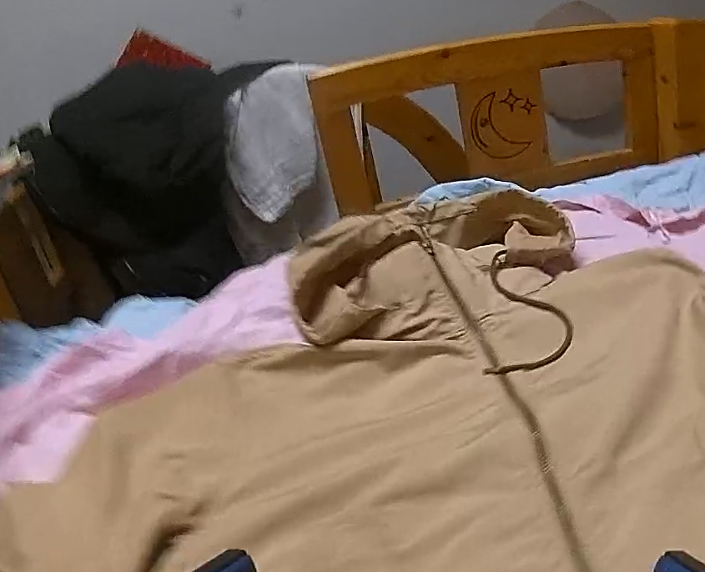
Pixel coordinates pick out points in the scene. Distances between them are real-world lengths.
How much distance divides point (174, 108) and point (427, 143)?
0.499 m

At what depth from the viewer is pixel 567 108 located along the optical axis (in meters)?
2.368

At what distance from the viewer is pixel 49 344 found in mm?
728

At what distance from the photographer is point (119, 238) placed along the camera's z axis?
1.022 meters

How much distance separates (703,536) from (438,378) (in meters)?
0.257

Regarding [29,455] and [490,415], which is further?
[29,455]

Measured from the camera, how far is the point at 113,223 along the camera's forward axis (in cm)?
101.8

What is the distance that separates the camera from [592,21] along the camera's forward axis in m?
2.336

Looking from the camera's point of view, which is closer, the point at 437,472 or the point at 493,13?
the point at 437,472

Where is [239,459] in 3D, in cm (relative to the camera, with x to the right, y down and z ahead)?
(-9.1, 13.1, 46.2)

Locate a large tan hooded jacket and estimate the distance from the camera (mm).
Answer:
[433, 454], 422 mm

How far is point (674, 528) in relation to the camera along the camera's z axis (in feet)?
1.071

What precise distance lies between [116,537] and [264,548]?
120mm

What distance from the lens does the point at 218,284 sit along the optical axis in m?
1.081

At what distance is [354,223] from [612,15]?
226.8cm

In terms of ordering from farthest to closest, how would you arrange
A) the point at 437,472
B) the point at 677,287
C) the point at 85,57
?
the point at 85,57
the point at 677,287
the point at 437,472

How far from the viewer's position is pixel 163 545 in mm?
388

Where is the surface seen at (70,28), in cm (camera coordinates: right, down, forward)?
(-108.8, -100.8, 203.4)

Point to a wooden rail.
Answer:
(500, 104)

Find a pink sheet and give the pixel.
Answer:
(57, 396)
